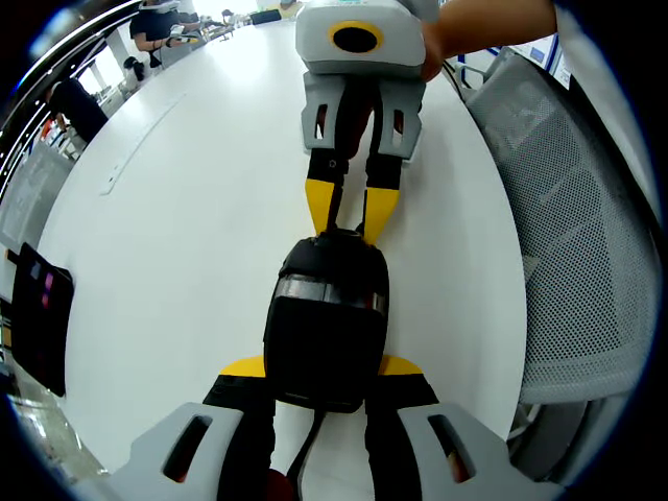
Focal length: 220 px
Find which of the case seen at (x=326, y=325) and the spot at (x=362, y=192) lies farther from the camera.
the spot at (x=362, y=192)

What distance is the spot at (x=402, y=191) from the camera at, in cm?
Approximately 19.1 cm.

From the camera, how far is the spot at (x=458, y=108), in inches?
Roughly 10.0 in.

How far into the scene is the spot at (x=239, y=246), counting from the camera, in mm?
Its depth is about 177 mm.

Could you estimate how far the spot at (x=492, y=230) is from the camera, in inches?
Roughly 6.8 in.

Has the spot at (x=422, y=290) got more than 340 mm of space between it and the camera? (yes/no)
No

